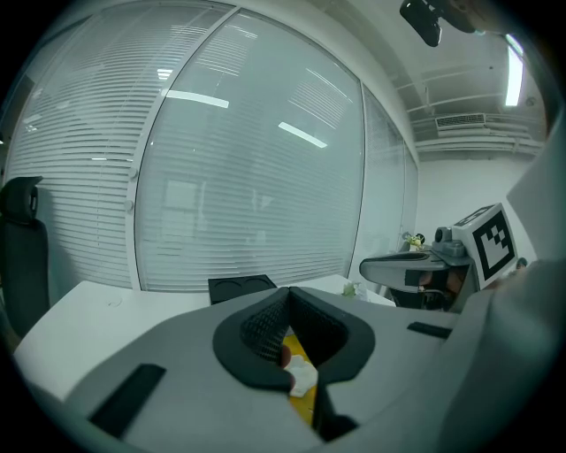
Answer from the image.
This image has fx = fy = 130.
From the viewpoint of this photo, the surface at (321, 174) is 60.2 cm away.
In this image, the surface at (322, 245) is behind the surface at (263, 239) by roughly 15.8 cm.
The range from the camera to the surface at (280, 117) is 46.5 cm.
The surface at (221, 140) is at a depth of 38.1 cm.
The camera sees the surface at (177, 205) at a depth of 34.8 cm.
